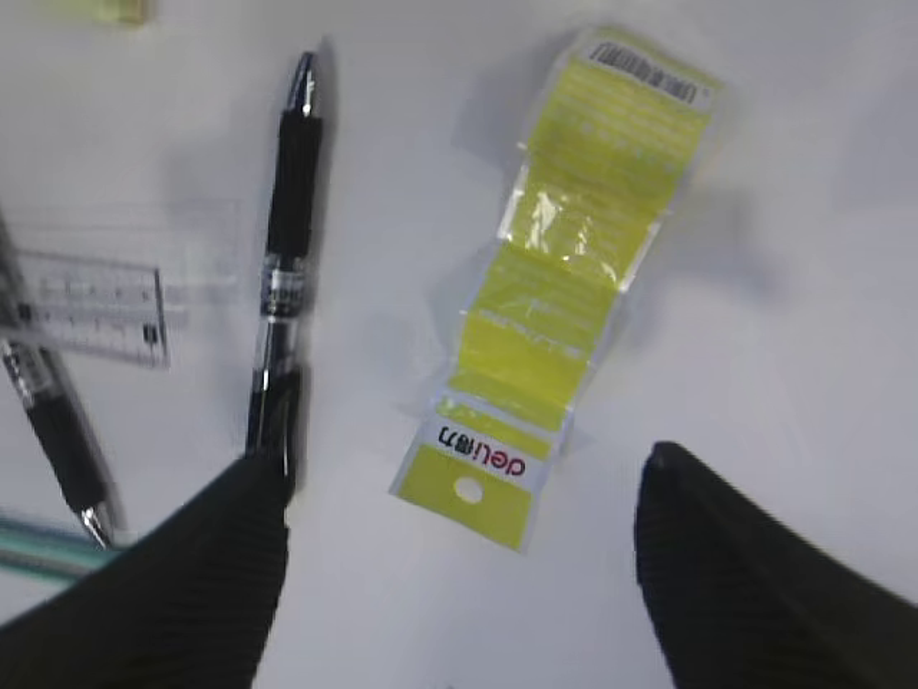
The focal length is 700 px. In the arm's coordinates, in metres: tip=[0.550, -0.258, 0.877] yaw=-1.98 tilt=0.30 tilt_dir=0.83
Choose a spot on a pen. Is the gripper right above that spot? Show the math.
Pen: at (273, 408)
Going straight down, the gripper lands at: (522, 333)
Error right in the image ≈ -0.075 m
Error up in the image ≈ -0.031 m
Image right, in the arm's axes = (cos(yaw), sin(yaw)) = (cos(-1.98), sin(-1.98)) = (-0.398, -0.917)
Image up, in the arm's axes = (-sin(yaw), cos(yaw)) = (0.917, -0.398)
Move = error right · image right + error up · image up = -0.075 · (-0.398, -0.917) + (-0.031) · (0.917, -0.398) = (0.001, 0.081) m
Target = tip + move = (0.550, -0.258) + (0.001, 0.081) = (0.551, -0.177) m
Length of the move = √(0.001² + 0.081²) = 0.081 m
Lined up (within 0.02 m)? 0.081 ≥ 0.02, so no
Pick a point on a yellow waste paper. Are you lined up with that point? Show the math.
Yellow waste paper: at (623, 118)
Going straight down, the gripper lands at: (522, 333)
Error right in the image ≈ 0.021 m
Error up in the image ≈ 0.055 m
Image right, in the arm's axes = (cos(yaw), sin(yaw)) = (cos(-1.98), sin(-1.98)) = (-0.398, -0.917)
Image up, in the arm's axes = (-sin(yaw), cos(yaw)) = (0.917, -0.398)
Move = error right · image right + error up · image up = 0.021 · (-0.398, -0.917) + 0.055 · (0.917, -0.398) = (0.042, -0.041) m
Target = tip + move = (0.550, -0.258) + (0.042, -0.041) = (0.592, -0.299) m
Length of the move = √(0.042² + (-0.041)²) = 0.059 m
Lined up (within 0.02 m)? 0.059 ≥ 0.02, so no
